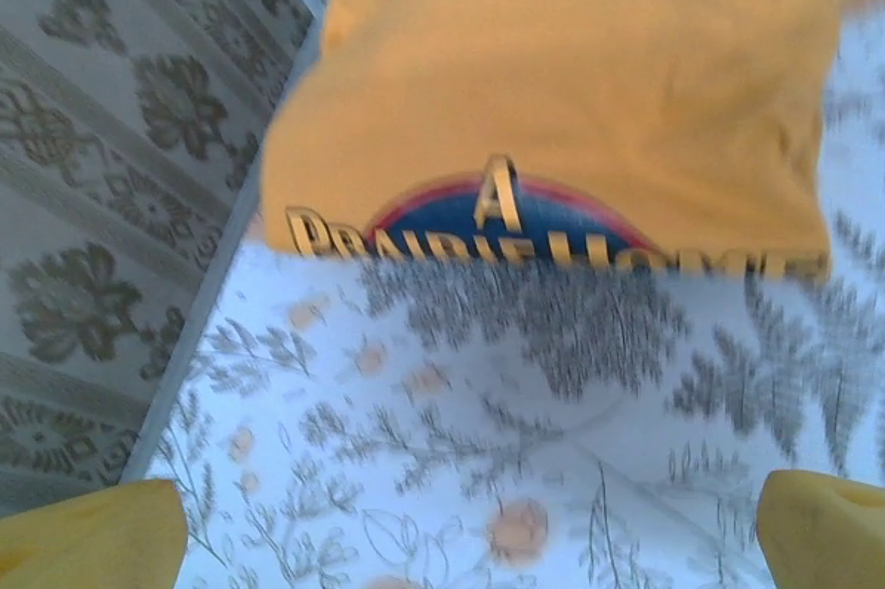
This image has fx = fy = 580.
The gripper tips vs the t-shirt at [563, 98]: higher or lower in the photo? Lower.
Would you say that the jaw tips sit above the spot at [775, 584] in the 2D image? Yes.
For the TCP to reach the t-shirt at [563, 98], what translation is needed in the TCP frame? 34 mm to the right, 45 mm up and 138 mm forward.
